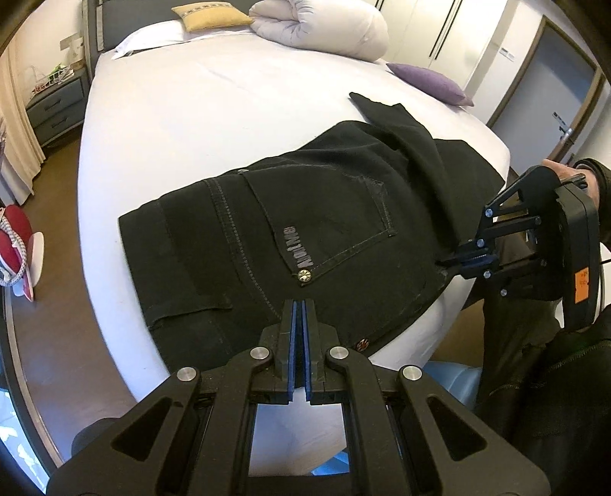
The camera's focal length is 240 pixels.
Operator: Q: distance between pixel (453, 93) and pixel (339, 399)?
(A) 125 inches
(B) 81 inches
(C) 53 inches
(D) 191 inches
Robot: (C)
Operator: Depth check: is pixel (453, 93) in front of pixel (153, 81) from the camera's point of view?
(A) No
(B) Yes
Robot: (A)
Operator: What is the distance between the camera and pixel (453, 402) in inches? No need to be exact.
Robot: 2 inches.
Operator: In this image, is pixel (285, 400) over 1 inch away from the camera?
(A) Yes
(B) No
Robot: (A)
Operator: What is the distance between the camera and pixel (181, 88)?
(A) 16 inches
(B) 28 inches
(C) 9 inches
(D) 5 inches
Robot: (A)
